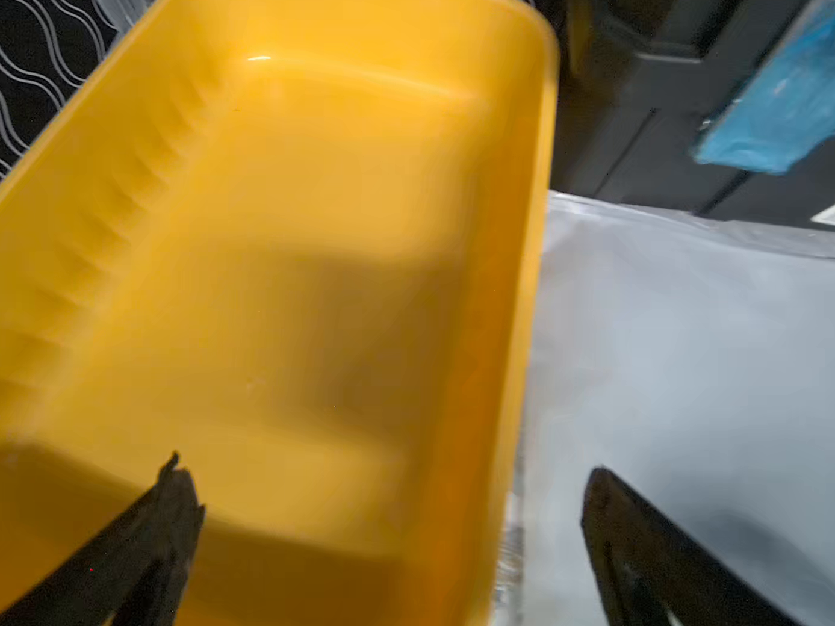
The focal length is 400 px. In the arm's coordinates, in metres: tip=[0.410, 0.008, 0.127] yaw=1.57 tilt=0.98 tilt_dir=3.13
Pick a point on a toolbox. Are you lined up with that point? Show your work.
Toolbox: at (654, 81)
Going straight down, the gripper lands at: (389, 500)
Error right in the image ≈ 0.110 m
Error up in the image ≈ 0.142 m
Image right, in the arm's axes = (cos(yaw), sin(yaw)) = (cos(1.57), sin(1.57)) = (0.001, 1.000)
Image up, in the arm's axes = (-sin(yaw), cos(yaw)) = (-1.000, 0.001)
Move = error right × image right + error up × image up = 0.110 × (0.001, 1.000) + 0.142 × (-1.000, 0.001) = (-0.142, 0.110) m
New position = tip + move = (0.410, 0.008) + (-0.142, 0.110) = (0.268, 0.118) m
Length of the move = √((-0.142)² + 0.110²) = 0.180 m
Lined up (within 0.02 m)? 0.180 ≥ 0.02, so no
